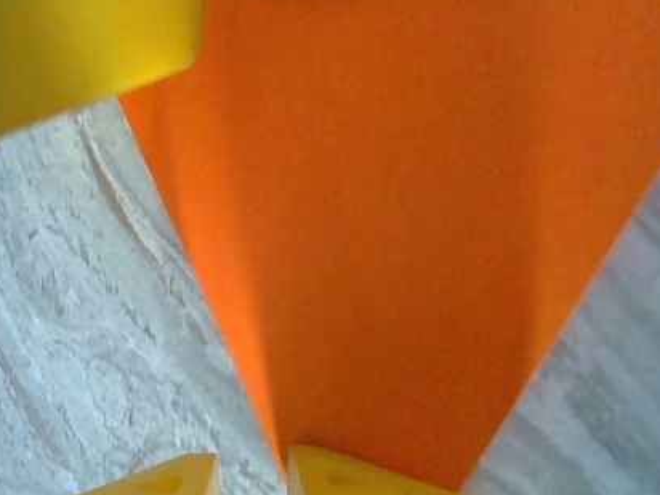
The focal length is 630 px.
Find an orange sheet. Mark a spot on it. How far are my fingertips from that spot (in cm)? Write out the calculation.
Where the fingertips would meet: pixel (255, 479), depth ≈ 9.3 cm
Orange sheet: pixel (423, 122), depth ≈ 6.9 cm
Ahead = object depth - fingertip depth = 6.9 - 9.3 = -2.4 cm
Right of the fingertips ≈ 1.8 cm
Down from the fingertips ≈ -4.9 cm
Distance = √(ahead² + right² + down²) = √((-2.4)² + 1.8² + (-4.9)²) = 5.7 cm
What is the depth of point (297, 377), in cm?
8.8
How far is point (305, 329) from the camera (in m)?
0.085
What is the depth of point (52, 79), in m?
0.046
